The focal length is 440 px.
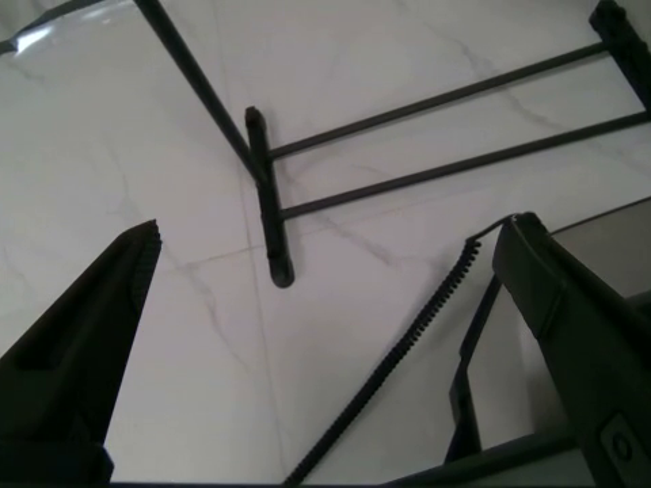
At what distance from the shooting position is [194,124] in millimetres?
985

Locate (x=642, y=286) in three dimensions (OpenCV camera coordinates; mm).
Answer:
(322, 44, 469)

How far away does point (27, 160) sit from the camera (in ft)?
3.374

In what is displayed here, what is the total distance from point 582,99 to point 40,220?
1.150 meters

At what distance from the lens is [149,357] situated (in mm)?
782

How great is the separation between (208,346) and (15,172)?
702 millimetres

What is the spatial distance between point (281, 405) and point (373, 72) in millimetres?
702

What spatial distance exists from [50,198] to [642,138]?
1.199m

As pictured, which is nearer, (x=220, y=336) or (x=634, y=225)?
(x=634, y=225)

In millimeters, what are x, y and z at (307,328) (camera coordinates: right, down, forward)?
(-32, 146, 757)

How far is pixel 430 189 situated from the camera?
82.4cm

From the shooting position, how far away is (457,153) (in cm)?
84.4

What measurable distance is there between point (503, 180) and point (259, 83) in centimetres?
56.7

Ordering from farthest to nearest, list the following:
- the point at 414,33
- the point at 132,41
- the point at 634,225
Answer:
the point at 132,41 > the point at 414,33 > the point at 634,225

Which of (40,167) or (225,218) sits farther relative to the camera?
(40,167)

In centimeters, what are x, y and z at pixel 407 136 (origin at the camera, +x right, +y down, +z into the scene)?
(15.9, -21.2, 87.7)

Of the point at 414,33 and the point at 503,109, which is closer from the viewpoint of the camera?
the point at 503,109

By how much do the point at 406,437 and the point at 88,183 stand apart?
84.6 cm

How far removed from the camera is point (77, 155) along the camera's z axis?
3.309 ft

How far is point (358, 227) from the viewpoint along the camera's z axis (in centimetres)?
81.8

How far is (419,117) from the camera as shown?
0.890m

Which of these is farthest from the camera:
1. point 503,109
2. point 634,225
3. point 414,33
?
point 414,33

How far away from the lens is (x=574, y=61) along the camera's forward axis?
0.876 meters
